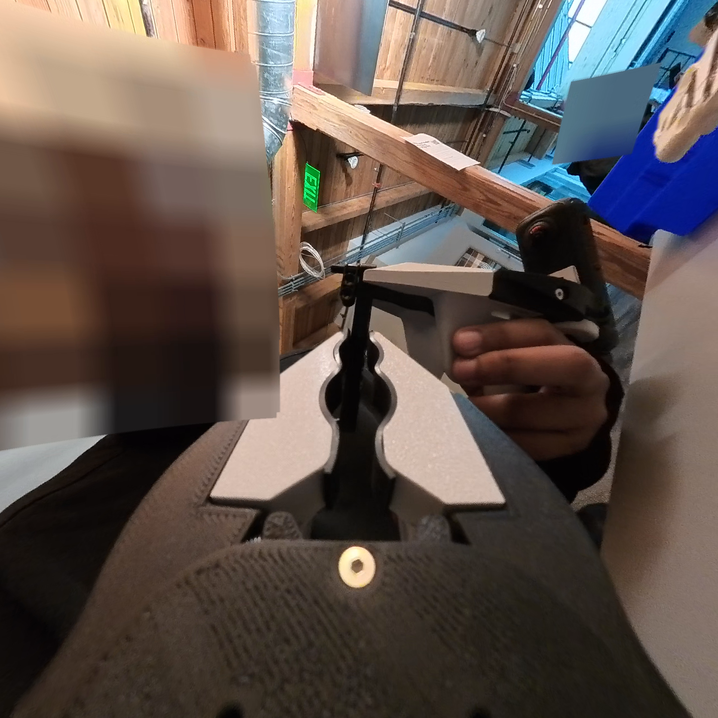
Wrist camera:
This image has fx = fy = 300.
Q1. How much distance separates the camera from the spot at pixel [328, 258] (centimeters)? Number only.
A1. 454.4

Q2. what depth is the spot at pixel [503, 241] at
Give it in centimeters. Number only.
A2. 472.0

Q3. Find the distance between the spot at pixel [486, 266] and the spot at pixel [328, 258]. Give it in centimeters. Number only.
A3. 245.3

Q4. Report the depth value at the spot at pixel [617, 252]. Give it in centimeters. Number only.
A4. 144.3

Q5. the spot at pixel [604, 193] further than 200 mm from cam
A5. Yes

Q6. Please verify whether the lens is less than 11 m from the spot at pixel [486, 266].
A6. Yes

